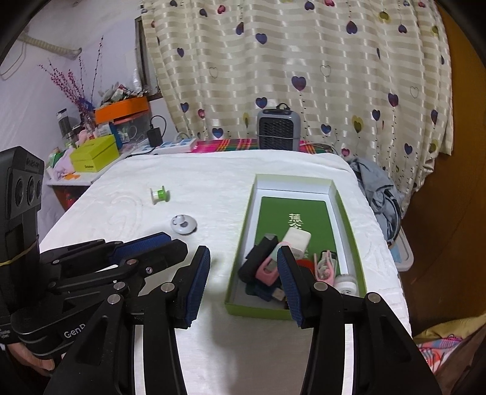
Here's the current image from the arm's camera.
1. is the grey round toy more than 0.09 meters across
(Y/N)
N
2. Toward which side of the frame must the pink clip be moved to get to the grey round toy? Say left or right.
left
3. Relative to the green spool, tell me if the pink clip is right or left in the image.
right
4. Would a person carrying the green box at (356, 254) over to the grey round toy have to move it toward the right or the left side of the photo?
left
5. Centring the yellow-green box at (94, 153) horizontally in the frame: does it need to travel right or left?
right
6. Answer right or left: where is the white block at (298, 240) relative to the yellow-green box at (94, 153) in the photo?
right
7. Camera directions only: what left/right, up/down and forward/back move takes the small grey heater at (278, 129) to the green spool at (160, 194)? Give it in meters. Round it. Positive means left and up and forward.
(+0.26, -0.17, -0.09)
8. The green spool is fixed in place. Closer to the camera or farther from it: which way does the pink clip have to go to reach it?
farther
